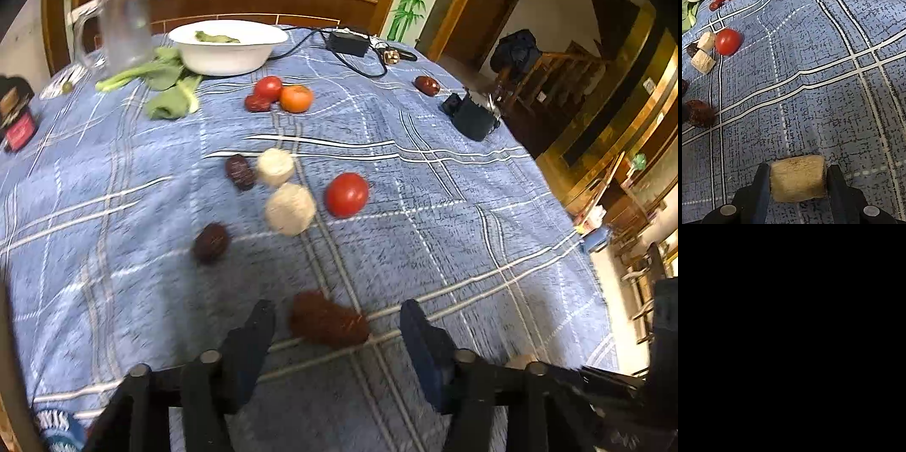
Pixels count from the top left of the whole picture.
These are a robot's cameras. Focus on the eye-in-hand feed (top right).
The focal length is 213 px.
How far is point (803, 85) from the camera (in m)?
0.17
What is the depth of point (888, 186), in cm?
11.3
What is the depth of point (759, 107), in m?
0.18
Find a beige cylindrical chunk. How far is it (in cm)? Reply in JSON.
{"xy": [798, 179], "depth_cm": 11.4}
